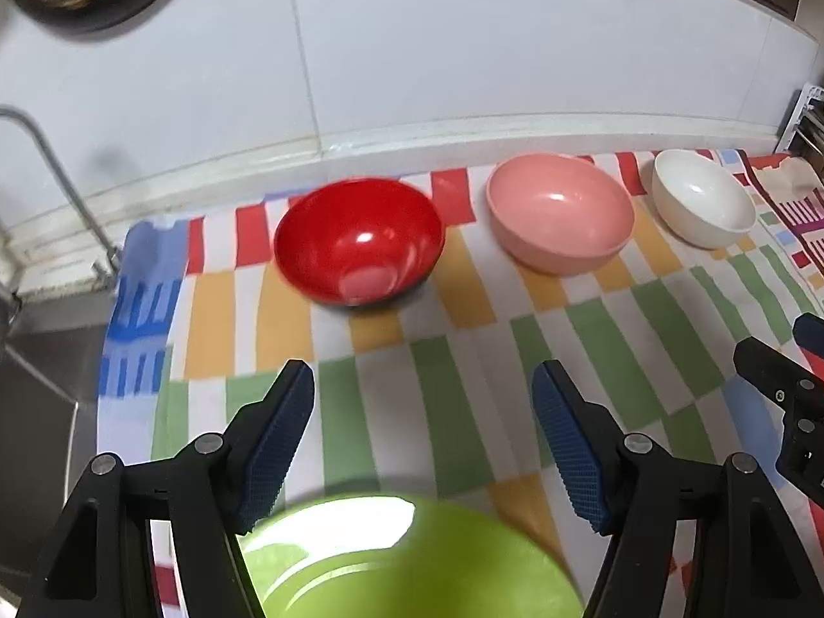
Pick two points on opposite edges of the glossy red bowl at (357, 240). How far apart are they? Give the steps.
True size ≈ 11.9 cm
Edges: (275, 256), (443, 228)
Apparent size = √((443 − 275)² + (256 − 228)²) = 170 px
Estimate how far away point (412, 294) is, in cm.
30.9
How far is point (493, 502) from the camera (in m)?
0.20
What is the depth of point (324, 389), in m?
0.26
